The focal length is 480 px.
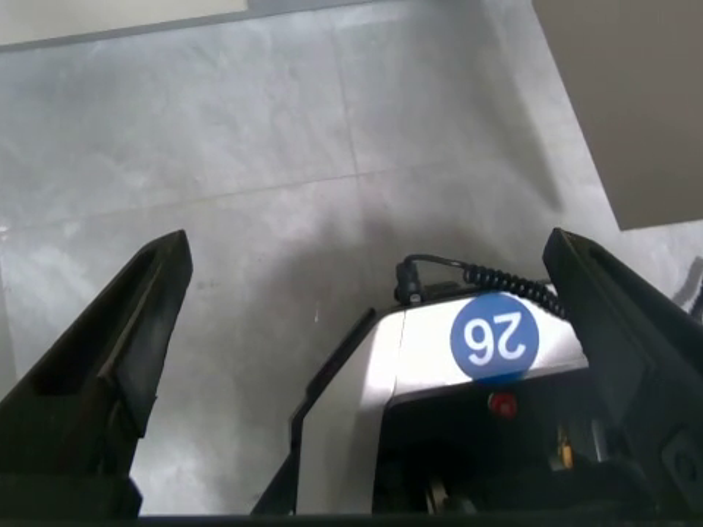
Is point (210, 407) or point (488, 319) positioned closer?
point (488, 319)

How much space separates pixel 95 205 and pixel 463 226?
0.527 metres

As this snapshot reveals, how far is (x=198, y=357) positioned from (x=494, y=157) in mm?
522

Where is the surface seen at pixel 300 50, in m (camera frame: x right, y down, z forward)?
(-0.070, -0.295, 0.660)

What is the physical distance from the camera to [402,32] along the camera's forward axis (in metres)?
0.679

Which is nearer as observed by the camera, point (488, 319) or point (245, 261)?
point (488, 319)

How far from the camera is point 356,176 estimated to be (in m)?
0.684

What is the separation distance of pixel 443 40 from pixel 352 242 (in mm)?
313

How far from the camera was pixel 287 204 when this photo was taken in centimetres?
68.0

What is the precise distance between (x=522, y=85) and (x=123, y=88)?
562 mm

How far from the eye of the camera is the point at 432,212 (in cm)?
70.7

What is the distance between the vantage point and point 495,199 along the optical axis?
713mm

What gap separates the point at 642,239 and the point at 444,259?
31.8 cm

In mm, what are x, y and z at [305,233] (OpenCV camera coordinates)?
(-66, -43, 689)

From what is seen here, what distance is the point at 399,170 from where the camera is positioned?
0.689 metres

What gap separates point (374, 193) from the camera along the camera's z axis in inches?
27.17

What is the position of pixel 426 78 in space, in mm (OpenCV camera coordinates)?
(107, -263, 682)

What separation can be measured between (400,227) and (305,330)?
20.7 centimetres

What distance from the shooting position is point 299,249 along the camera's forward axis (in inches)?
27.22

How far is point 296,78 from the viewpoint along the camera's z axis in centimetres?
66.3
